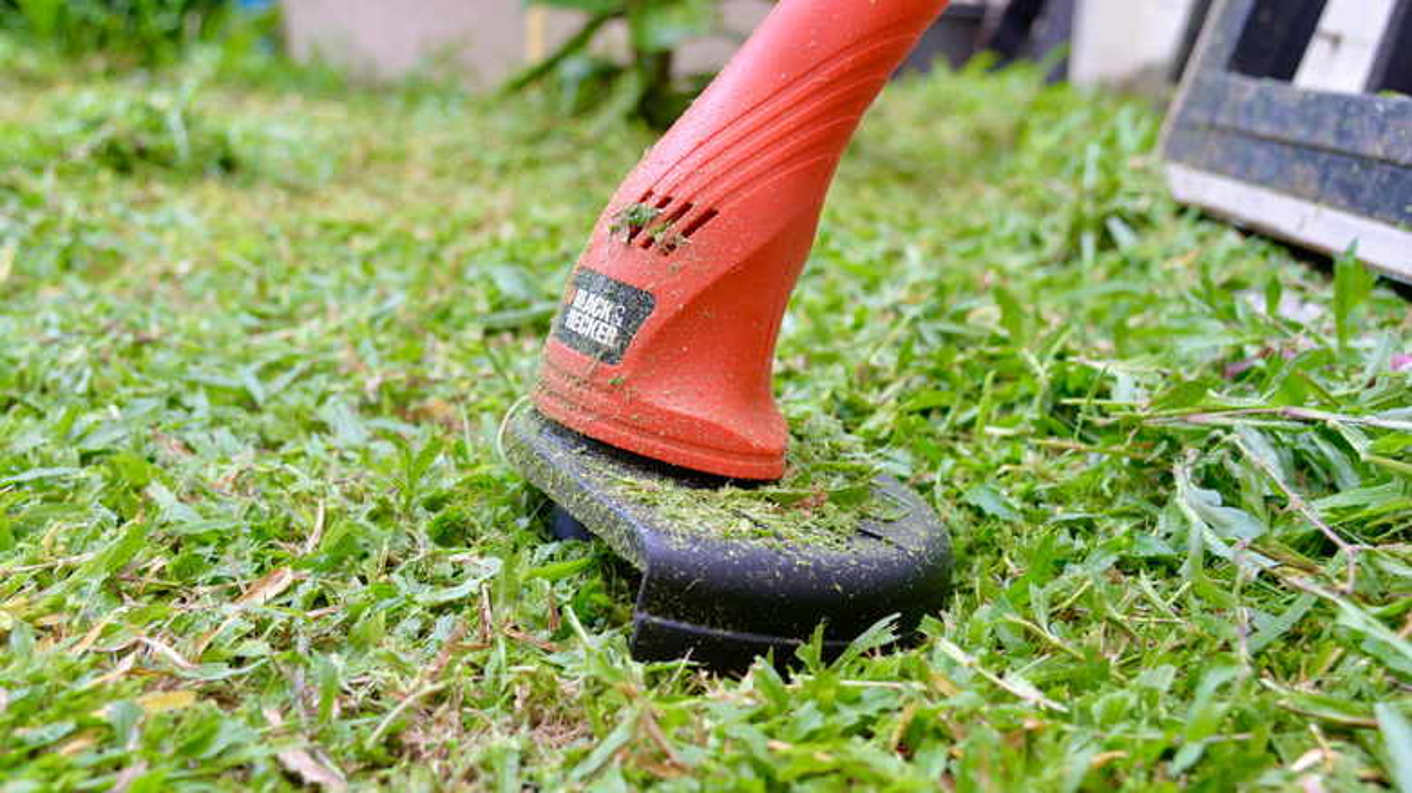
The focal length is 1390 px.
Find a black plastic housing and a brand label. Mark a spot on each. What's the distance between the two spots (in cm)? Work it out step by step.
Black plastic housing: pixel (737, 573), depth ≈ 63.4 cm
Brand label: pixel (601, 315), depth ≈ 68.1 cm
Difference in the image plane ≈ 13.7 cm
Depth difference = 68.1 - 63.4 = 4.7 cm
Straight-line distance = √(difference in the image plane² + depth difference²) = √(13.7² + 4.7²) = 14.5 cm
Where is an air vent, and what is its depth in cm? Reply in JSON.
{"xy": [661, 221], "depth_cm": 66.5}
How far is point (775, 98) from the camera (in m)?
0.657
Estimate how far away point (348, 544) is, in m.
0.716
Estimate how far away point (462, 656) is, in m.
0.647
